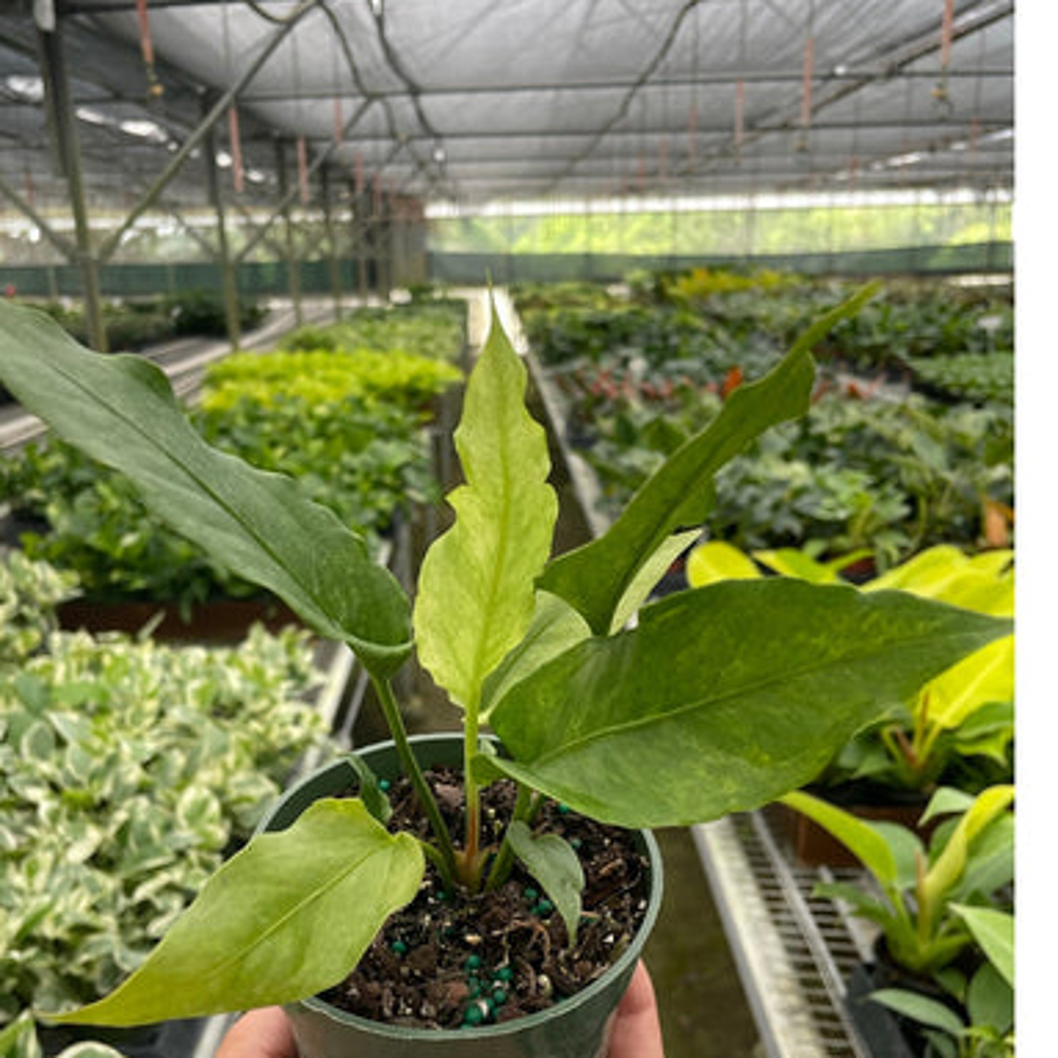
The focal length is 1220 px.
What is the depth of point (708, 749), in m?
0.291
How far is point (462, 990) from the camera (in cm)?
32.1
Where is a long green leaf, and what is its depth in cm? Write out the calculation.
Position in the image: (725, 694)
Endpoints: (498, 766), (1006, 622)
Apparent size = √((1006 - 498)² + (766 - 622)²) = 528 px
Physical size ≈ 12.6 cm
Depth = focal length × physical size / apparent size = 1220 × 12.6 / 528 = 29.1 cm
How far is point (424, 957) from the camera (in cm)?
33.1
